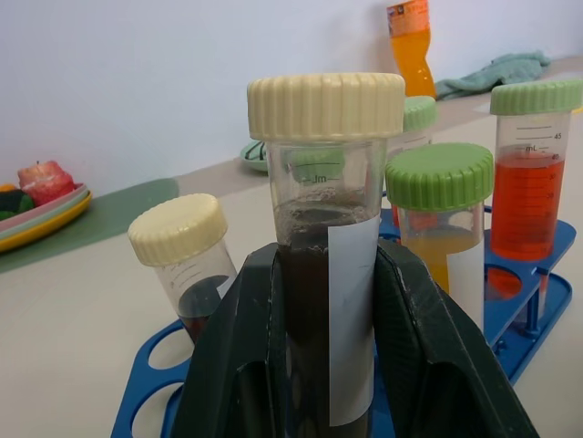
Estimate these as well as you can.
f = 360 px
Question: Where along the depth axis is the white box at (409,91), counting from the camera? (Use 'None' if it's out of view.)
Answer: None

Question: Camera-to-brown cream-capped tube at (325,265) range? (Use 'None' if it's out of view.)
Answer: Approximately 7.5 cm.

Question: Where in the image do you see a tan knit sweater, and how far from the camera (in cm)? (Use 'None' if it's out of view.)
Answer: None

